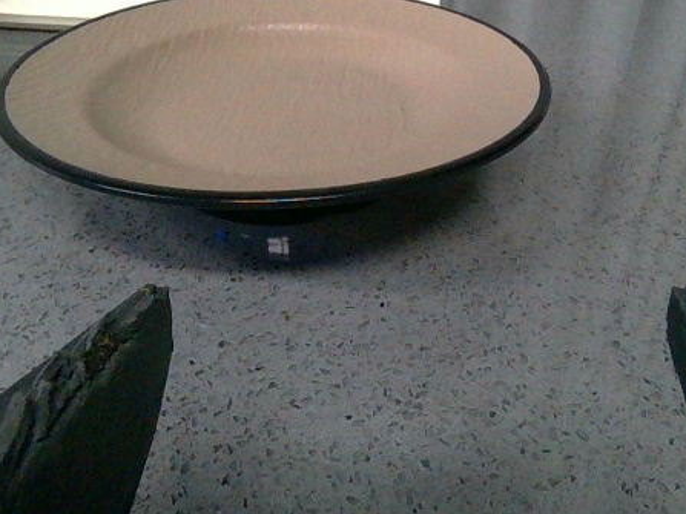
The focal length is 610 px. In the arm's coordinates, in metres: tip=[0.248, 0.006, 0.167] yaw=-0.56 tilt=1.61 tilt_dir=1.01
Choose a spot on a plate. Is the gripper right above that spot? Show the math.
Plate: pixel (272, 85)
Spot straight below the gripper: below the picture
Error right in the picture ≈ -0.053 m
Error up in the picture ≈ 0.216 m
Picture right, in the arm's axes = (cos(yaw), sin(yaw)) = (cos(-0.56), sin(-0.56)) = (0.847, -0.531)
Picture up, in the arm's axes = (-sin(yaw), cos(yaw)) = (0.531, 0.847)
Move = error right × picture right + error up × picture up = -0.053 × (0.847, -0.531) + 0.216 × (0.531, 0.847) = (0.070, 0.211) m
Goal = tip + move = (0.248, 0.006) + (0.070, 0.211) = (0.318, 0.217) m
Distance to move = √(0.070² + 0.211²) = 0.222 m
Lined up (within 0.02 m)? 0.222 ≥ 0.02, so no
